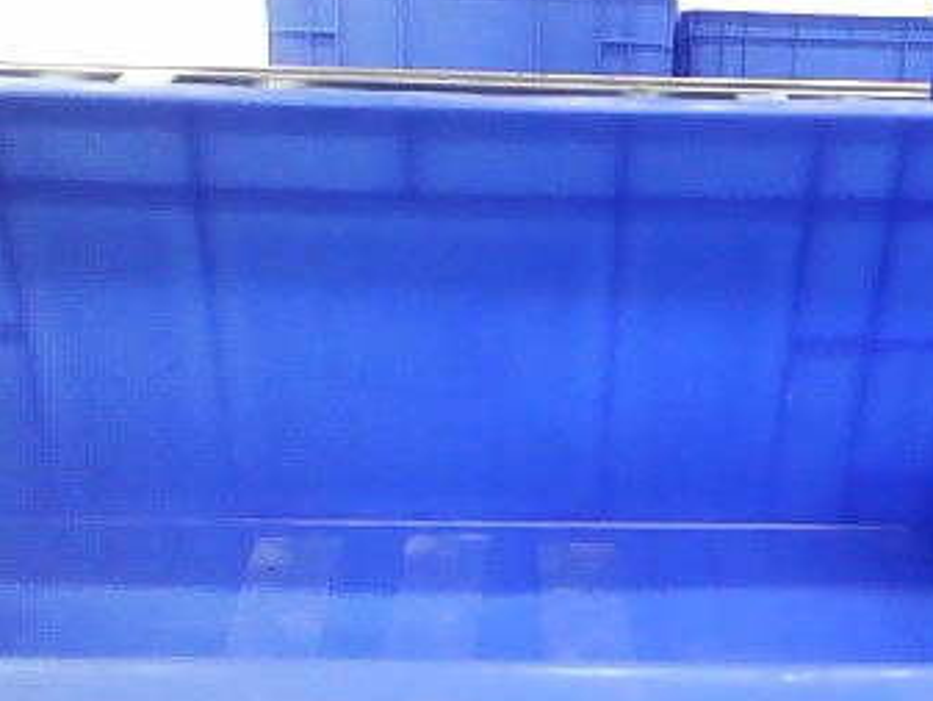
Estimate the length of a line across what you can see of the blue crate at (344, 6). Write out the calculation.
True size ≈ 40.7 cm
Opposite edges: (270, 5), (674, 19)
Size in the image = √((674 - 270)² + (19 - 5)²) = 404 px
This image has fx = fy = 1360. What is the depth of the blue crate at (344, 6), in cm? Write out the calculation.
Distance = focal length · true size / size in the image = 1360 · 40.7 / 404 = 137.0 cm
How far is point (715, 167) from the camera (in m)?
0.447
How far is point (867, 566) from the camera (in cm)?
50.2
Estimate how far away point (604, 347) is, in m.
0.478
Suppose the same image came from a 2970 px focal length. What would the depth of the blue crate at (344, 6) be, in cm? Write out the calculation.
Distance = focal length · true size / size in the image = 2970 · 40.7 / 404 = 299.2 cm
